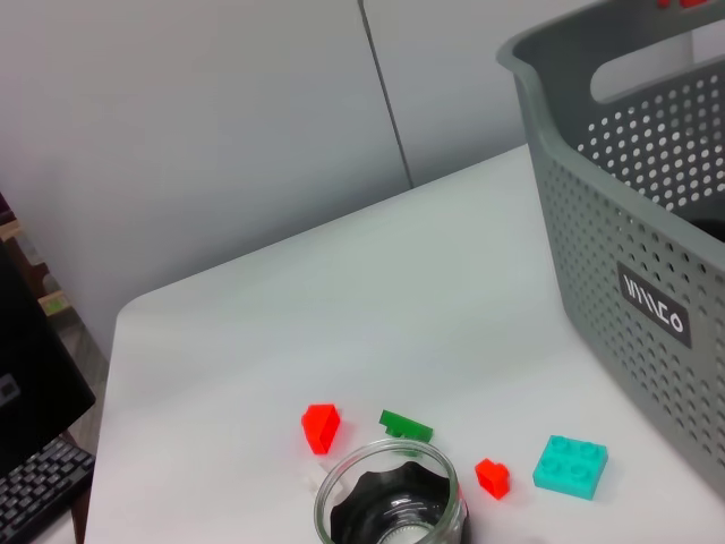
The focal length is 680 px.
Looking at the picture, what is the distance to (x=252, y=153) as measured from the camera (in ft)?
2.35

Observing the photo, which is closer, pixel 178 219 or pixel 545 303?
pixel 545 303

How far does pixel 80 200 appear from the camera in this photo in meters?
0.69

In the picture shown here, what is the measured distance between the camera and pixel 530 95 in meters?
0.36

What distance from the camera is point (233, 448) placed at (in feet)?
1.60

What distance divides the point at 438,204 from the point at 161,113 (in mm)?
288

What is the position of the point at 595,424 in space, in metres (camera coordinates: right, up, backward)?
(0.133, -0.087, -0.407)

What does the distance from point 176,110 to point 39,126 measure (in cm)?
12.5

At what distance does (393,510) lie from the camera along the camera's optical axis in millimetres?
382

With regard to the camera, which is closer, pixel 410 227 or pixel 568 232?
pixel 568 232

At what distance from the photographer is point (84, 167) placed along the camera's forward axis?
0.68 meters

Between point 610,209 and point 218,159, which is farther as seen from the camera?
point 218,159

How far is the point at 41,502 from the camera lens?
78.0 cm

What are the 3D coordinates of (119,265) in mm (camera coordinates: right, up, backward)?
(-267, 11, -738)

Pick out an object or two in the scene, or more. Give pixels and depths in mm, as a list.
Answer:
- keyboard [34, 493]: 797 mm

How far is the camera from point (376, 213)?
728 mm

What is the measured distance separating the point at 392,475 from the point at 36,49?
1.646 ft

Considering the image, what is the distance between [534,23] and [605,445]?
50.0 cm
